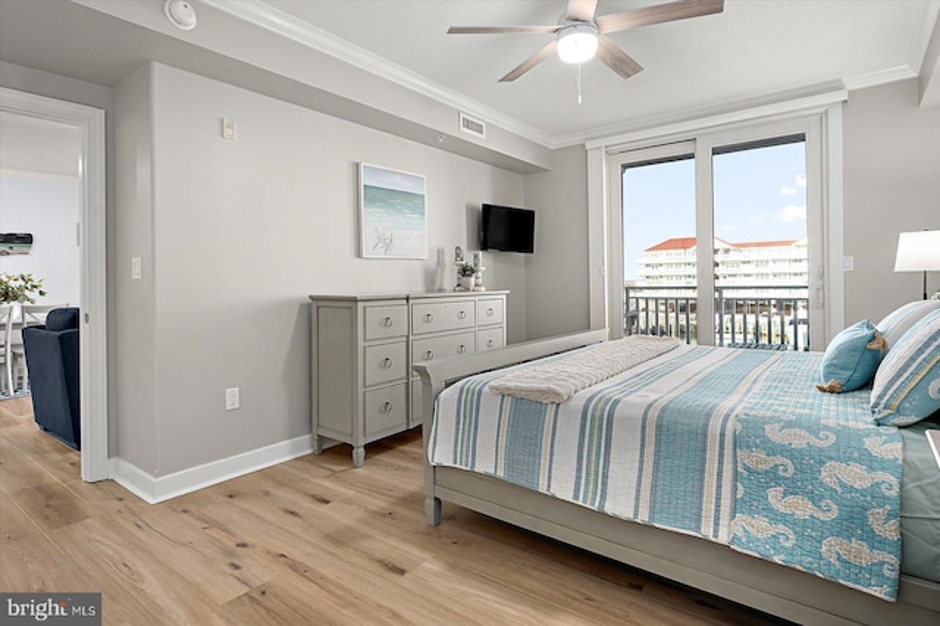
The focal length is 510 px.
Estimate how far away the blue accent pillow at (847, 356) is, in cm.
180.9
